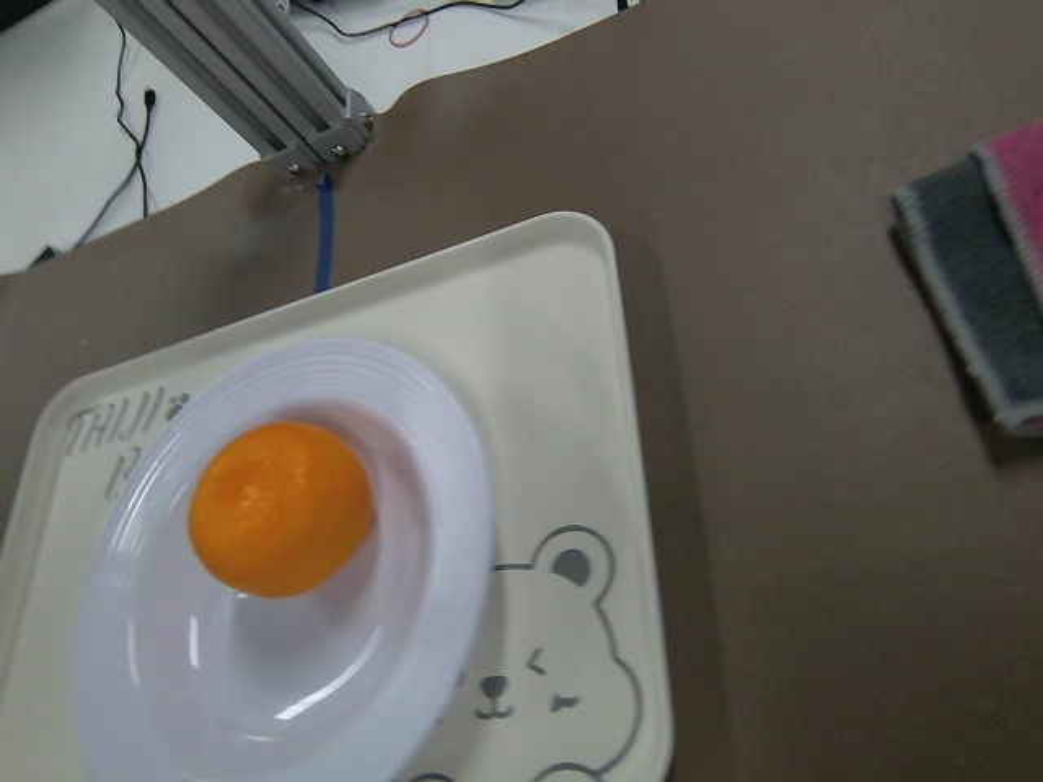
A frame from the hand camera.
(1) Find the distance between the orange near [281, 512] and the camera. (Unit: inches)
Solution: 12.3 inches
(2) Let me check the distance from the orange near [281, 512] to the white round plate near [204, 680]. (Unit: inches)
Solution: 4.2 inches
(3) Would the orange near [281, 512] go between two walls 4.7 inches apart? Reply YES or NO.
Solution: YES
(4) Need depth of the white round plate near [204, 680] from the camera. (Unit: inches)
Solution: 13.9 inches
